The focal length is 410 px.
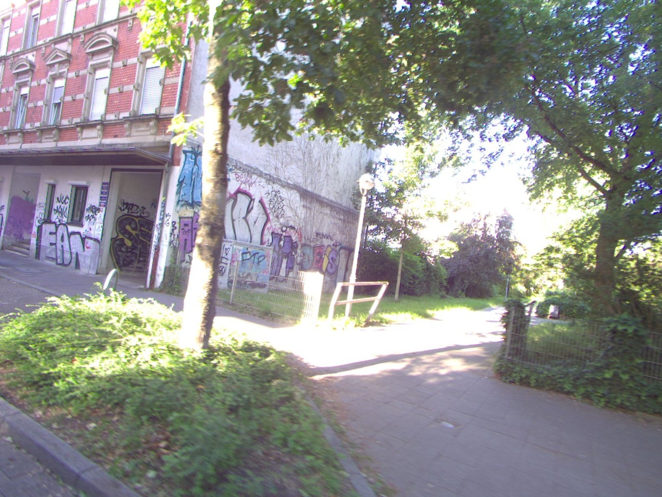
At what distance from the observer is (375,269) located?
21142mm

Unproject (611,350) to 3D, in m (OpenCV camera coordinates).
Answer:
(4.18, 1.47, 6.15)

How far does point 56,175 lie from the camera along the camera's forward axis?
14.7 meters

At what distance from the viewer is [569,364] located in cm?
710

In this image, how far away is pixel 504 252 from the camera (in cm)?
3305

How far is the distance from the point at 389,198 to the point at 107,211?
417 inches

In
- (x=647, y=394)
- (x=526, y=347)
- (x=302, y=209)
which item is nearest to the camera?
(x=647, y=394)

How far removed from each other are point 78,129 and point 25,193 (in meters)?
5.36

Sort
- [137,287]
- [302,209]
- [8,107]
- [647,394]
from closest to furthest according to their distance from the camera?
[647,394] → [137,287] → [302,209] → [8,107]

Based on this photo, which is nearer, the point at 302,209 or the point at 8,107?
the point at 302,209

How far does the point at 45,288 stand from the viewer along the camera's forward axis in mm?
9872

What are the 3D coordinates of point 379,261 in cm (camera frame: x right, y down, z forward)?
(251, 66, 2119)

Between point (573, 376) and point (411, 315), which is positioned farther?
point (411, 315)

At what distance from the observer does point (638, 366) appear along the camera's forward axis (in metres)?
5.88

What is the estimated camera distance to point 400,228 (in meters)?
18.0

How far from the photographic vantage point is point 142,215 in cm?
1395

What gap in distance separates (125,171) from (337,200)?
920 centimetres

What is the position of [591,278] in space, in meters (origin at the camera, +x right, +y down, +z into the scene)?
(4.34, 0.48, 6.91)

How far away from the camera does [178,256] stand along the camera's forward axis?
1129cm

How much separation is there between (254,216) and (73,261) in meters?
6.29

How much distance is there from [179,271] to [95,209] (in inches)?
167

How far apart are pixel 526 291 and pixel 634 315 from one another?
6322 centimetres

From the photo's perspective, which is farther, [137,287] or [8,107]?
[8,107]
